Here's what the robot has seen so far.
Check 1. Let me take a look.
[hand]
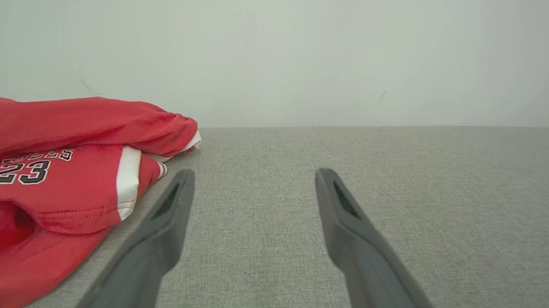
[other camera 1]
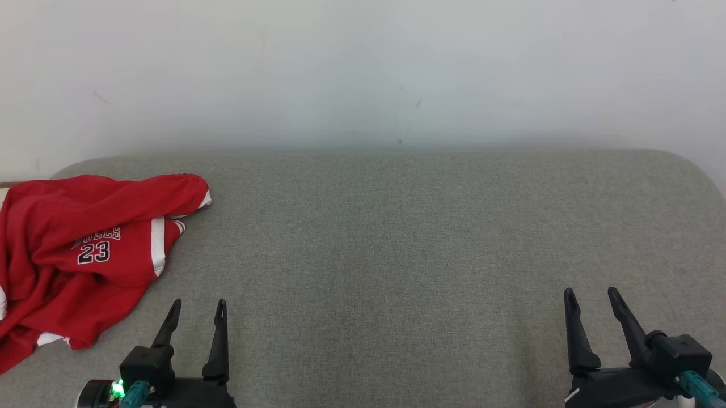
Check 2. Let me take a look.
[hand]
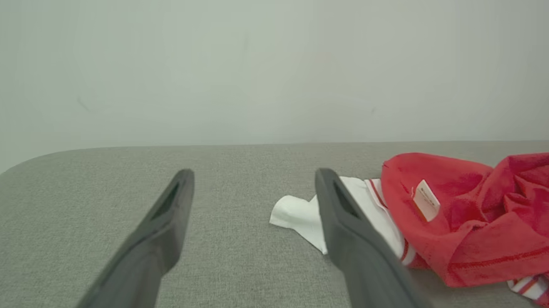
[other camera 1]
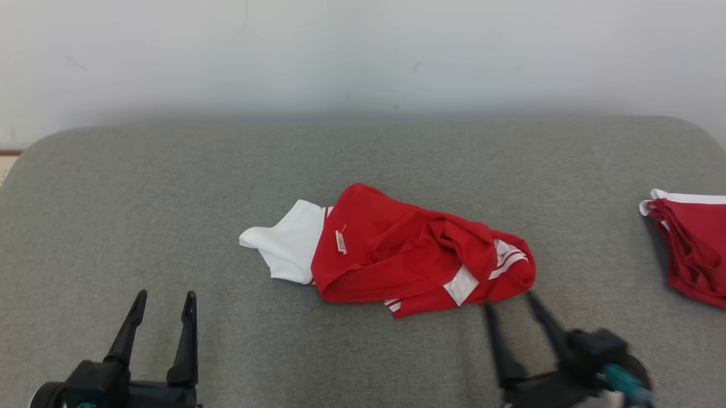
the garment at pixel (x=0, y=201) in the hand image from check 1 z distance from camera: 20.1cm.
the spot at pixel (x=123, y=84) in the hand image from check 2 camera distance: 54.0cm.
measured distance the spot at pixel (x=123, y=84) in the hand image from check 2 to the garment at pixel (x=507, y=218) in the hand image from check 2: 57.1cm.
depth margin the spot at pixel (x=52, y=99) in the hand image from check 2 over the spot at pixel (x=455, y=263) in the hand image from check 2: 31.1cm.
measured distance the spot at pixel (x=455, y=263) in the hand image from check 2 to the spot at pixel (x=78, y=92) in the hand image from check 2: 61.1cm.
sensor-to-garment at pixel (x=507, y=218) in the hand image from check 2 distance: 23.8cm.
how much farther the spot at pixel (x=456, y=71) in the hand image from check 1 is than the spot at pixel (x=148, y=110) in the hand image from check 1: 29.7cm.
